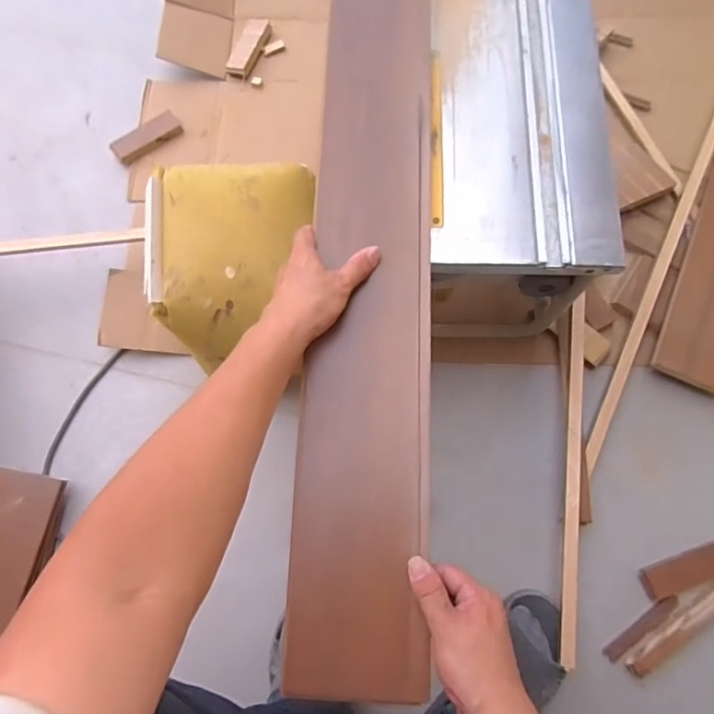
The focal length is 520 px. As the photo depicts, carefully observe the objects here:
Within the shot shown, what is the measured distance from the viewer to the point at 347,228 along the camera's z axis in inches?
22.01

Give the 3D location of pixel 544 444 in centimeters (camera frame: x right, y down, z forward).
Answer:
(28.7, 13.3, 80.1)

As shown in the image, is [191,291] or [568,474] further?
[568,474]

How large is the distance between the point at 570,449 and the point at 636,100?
689 mm

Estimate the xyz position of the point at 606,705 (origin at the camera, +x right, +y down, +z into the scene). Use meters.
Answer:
(0.321, 0.447, 0.683)

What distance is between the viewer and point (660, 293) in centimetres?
83.0

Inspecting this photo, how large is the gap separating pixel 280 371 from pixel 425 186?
0.905ft

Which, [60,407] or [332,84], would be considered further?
[60,407]

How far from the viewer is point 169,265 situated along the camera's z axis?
0.610 metres

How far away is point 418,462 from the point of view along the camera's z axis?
1.603 ft

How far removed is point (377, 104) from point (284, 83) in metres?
0.490

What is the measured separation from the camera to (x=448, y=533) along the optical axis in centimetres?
85.9

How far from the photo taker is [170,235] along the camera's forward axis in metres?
0.618

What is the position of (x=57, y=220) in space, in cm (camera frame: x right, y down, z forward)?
(-55.0, -25.1, 95.3)

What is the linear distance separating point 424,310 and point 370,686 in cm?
33.9

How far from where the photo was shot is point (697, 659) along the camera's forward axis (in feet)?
2.312

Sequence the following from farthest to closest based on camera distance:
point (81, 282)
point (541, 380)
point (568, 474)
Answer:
point (81, 282)
point (541, 380)
point (568, 474)

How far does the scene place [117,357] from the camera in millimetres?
849

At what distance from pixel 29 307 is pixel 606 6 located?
1259 millimetres

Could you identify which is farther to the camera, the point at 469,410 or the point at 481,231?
the point at 469,410

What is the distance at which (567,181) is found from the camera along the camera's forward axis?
1.928 ft

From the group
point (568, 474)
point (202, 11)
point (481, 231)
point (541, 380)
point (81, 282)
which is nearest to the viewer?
point (481, 231)

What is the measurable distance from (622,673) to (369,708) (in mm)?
337
